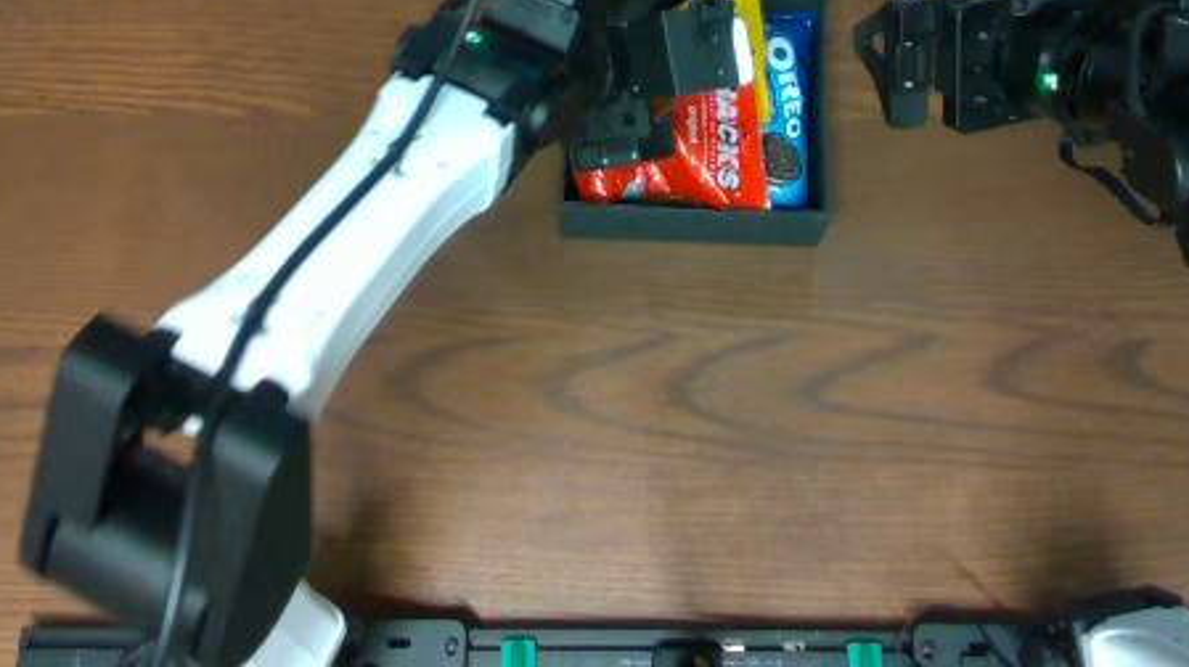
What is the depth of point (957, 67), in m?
0.582
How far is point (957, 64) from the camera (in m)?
0.582
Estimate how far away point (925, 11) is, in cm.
58.8
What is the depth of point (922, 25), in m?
0.590
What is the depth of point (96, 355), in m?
0.429
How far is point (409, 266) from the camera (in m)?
0.526
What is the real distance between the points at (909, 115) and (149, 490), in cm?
38.6
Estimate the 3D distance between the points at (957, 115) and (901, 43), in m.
0.044
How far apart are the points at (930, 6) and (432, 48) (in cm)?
24.1
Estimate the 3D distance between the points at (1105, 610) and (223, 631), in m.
0.491
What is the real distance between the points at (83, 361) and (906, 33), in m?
0.388
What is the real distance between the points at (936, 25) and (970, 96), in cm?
3.9
